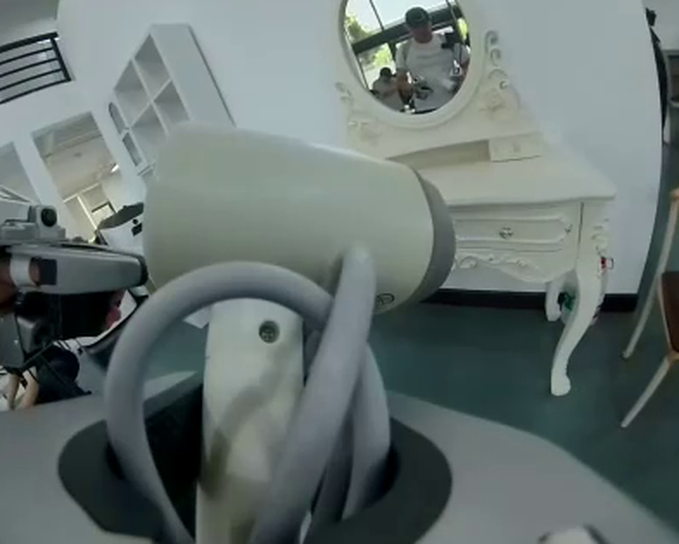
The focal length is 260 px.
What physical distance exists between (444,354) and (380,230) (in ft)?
4.38

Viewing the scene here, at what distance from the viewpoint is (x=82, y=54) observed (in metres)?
1.24

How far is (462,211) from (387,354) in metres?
0.87

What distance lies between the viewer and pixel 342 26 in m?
0.82

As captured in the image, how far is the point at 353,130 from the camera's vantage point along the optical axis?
1.08 m

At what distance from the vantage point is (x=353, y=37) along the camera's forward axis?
34.00 inches

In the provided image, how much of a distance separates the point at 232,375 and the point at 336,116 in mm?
1252

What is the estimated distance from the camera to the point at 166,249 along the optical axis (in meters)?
0.08

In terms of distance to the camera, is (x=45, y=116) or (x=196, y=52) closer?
(x=196, y=52)

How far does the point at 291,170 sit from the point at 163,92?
1674 millimetres

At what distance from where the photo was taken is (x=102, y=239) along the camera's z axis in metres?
1.80

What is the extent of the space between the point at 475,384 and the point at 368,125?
1.18 m

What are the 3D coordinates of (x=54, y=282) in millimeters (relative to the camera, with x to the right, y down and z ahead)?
(-171, 11, 98)

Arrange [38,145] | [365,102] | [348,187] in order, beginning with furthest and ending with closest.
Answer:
[38,145] > [365,102] > [348,187]

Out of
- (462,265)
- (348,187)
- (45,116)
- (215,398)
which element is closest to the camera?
(215,398)

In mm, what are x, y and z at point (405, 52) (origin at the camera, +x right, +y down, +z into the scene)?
(313, -837, 856)

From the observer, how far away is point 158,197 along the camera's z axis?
72 millimetres

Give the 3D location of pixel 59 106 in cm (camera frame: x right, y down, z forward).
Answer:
(-294.0, -186.6, 142.5)

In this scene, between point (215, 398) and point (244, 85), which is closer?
point (215, 398)

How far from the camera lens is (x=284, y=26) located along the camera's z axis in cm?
88.9

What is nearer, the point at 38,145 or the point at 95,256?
the point at 95,256

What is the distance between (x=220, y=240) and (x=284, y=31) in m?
1.38

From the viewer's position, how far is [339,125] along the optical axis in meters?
1.11
